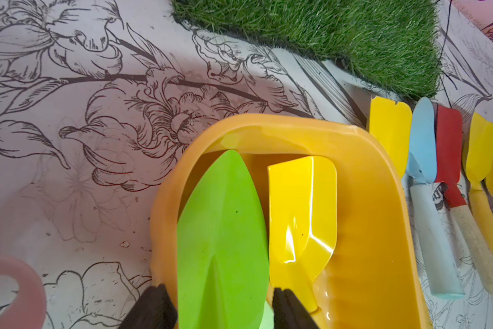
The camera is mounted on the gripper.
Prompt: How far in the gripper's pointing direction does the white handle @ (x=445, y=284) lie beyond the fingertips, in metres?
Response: Around 0.110 metres forward.

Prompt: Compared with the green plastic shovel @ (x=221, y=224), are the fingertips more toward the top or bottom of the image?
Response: The fingertips are closer to the bottom edge than the green plastic shovel @ (x=221, y=224).

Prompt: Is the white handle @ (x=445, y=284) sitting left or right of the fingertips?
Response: Right, I think.

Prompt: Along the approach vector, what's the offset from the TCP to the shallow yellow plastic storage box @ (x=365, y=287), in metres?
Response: About 0.056 metres, forward only.

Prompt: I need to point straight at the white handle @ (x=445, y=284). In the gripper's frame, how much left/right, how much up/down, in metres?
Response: Aligning the claw with the white handle @ (x=445, y=284) in gripper coordinates takes 0.210 metres right and 0.131 metres down.

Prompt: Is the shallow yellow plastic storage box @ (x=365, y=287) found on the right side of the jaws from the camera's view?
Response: yes

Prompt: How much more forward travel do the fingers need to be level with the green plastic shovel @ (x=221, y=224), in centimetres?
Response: 3.3 centimetres from the fingertips.

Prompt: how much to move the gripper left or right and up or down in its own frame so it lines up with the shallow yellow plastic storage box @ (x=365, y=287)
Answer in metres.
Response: The gripper should go 0.092 metres right and 0.065 metres down.

